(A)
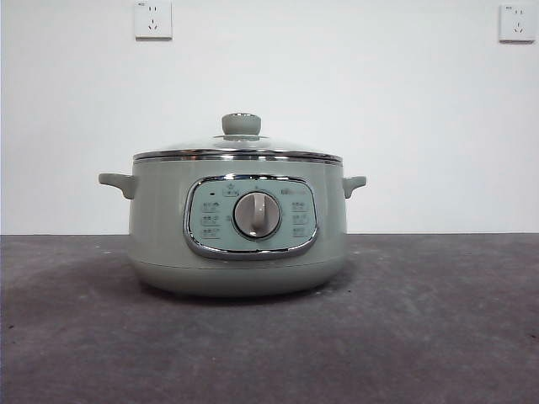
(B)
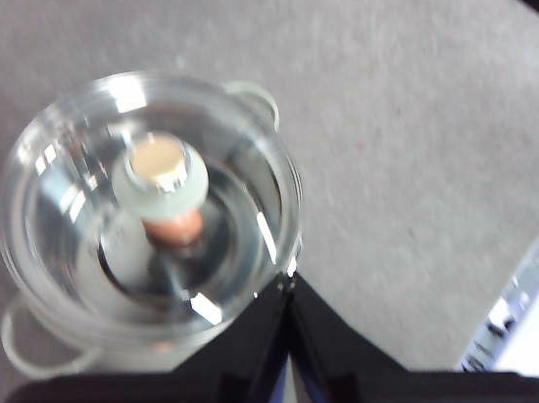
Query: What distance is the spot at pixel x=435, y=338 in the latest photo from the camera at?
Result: About 49.4 centimetres.
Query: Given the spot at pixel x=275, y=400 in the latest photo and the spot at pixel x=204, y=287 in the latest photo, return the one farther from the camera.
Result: The spot at pixel x=204, y=287 in the latest photo.
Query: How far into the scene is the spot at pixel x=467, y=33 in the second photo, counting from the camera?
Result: About 71.6 centimetres.
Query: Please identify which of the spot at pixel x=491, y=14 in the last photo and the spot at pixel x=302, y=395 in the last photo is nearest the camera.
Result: The spot at pixel x=302, y=395 in the last photo.
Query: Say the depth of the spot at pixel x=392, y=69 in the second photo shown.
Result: About 66.0 centimetres.
